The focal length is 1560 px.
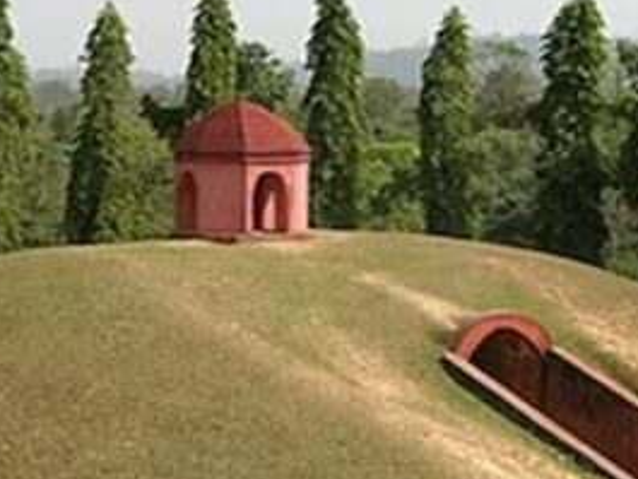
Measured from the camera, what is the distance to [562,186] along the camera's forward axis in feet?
124

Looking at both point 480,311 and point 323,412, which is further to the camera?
point 480,311

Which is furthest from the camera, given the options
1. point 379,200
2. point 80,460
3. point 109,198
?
point 379,200

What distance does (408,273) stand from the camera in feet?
79.8

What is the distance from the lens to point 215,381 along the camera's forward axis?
1978 cm

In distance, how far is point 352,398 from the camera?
785 inches

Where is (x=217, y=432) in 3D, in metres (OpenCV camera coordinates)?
(-1.19, 2.28, 18.72)

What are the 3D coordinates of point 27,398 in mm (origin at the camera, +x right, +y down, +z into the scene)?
(-3510, 1914, 19171)

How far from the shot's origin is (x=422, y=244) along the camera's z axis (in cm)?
2615

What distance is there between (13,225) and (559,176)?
42.8 feet

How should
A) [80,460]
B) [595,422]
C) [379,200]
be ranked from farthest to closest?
1. [379,200]
2. [595,422]
3. [80,460]

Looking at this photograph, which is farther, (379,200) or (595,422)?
(379,200)

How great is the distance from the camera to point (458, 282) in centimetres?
2429

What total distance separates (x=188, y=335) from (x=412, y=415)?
3.18m

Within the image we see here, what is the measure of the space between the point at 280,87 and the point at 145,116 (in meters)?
5.32

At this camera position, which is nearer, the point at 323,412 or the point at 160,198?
the point at 323,412

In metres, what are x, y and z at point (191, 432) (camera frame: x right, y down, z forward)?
(-1.50, 2.27, 18.69)

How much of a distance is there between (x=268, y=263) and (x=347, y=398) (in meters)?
4.37

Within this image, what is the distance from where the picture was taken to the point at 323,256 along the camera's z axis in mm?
24525

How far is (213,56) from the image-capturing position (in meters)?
38.3

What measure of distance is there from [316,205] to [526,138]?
23607 millimetres

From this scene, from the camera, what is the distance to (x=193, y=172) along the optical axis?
25402 mm

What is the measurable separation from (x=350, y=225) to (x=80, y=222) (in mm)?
6664
